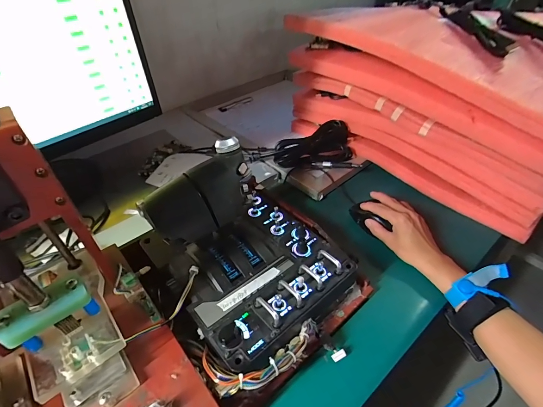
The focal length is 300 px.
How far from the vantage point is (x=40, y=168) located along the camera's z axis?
0.223 m

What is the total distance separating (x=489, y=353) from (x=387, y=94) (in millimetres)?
390

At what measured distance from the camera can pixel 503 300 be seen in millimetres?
344

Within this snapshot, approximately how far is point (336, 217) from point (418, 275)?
0.158 meters

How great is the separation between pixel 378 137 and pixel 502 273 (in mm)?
309

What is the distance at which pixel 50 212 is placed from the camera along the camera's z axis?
0.236 m

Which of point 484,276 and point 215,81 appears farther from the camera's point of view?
point 215,81

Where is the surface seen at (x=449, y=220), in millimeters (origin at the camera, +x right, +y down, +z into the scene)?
(315, 31, 534)

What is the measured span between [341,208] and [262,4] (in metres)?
0.681

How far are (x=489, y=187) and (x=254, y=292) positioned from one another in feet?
1.268

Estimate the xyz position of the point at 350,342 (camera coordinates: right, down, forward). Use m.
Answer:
(0.093, 0.164, 0.355)

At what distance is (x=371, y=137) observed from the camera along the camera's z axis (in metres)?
0.590

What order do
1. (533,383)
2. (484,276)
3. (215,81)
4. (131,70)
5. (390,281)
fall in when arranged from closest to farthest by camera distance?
1. (533,383)
2. (484,276)
3. (390,281)
4. (131,70)
5. (215,81)

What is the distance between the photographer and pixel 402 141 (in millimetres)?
533

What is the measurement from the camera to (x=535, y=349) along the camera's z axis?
319 millimetres

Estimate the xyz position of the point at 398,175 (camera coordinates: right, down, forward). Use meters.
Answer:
(0.239, -0.053, 0.568)

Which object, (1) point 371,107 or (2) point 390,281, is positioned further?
(1) point 371,107

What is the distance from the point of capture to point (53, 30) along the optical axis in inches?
18.69

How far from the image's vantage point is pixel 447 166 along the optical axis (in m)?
0.491

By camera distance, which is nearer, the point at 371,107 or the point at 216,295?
the point at 216,295

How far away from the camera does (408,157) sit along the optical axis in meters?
0.538

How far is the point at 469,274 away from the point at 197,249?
13.42 inches

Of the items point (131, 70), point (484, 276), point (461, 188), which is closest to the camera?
point (484, 276)
